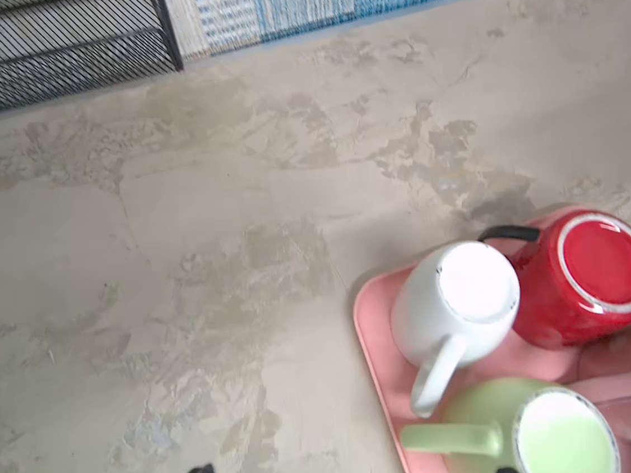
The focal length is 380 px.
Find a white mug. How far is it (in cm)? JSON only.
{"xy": [456, 301], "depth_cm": 23.0}
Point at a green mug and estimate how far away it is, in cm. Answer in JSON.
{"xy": [523, 425], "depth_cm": 20.4}
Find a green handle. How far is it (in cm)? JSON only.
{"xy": [449, 439], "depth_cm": 22.6}
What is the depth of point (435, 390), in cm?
25.2
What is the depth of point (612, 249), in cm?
27.0
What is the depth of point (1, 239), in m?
0.347
